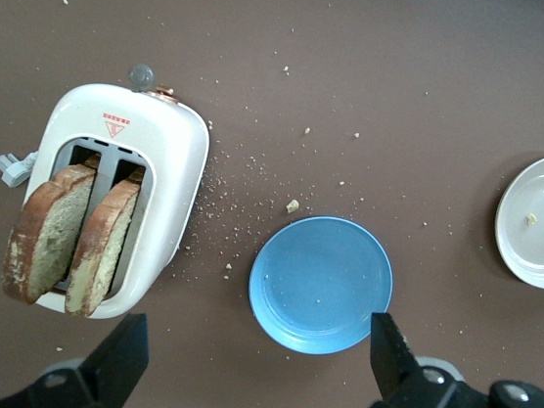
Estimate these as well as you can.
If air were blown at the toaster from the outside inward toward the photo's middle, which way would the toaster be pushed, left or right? right
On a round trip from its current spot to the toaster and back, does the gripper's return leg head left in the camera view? no
